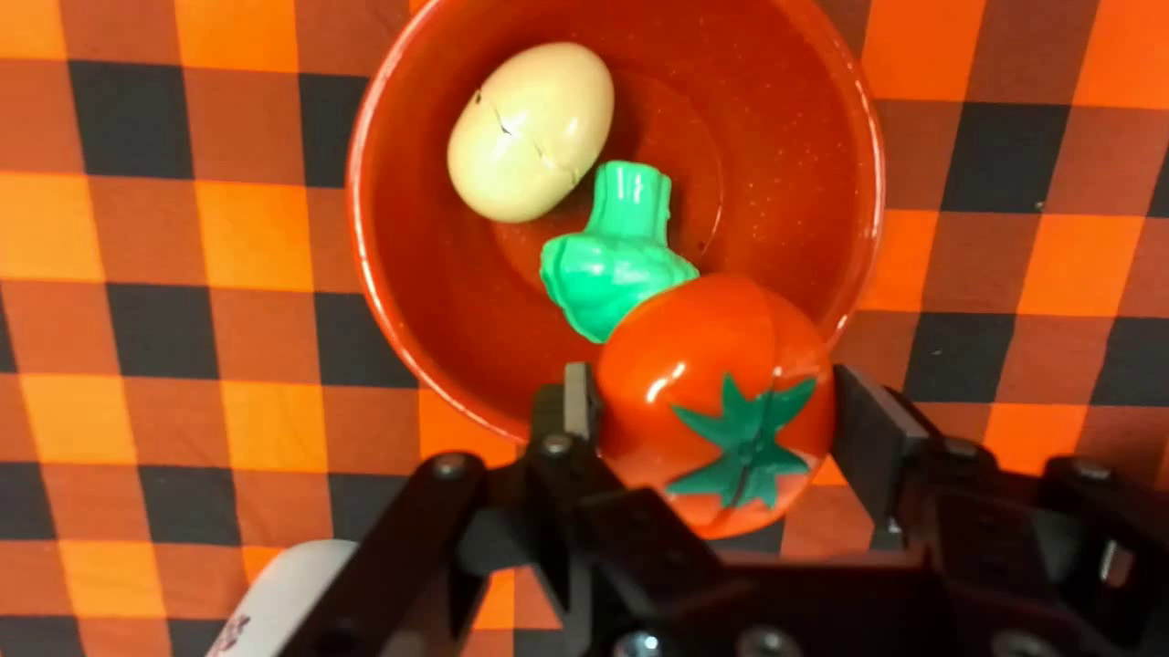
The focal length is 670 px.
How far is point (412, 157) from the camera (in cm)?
22.3
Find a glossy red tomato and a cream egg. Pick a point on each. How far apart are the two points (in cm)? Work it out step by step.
Glossy red tomato: at (712, 366), depth ~ 13.9 cm
Cream egg: at (530, 133), depth ~ 21.3 cm
Difference in the image plane ~ 8.3 cm
Depth difference = 21.3 - 13.9 = 7.4 cm
Total distance = sqrt(difference in the image plane**2 + depth difference**2) = sqrt(8.3**2 + 7.4**2) = 11.1 cm
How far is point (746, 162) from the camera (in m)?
0.25
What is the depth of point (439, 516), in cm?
10.3
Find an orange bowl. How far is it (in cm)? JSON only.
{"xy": [744, 108], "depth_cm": 23.6}
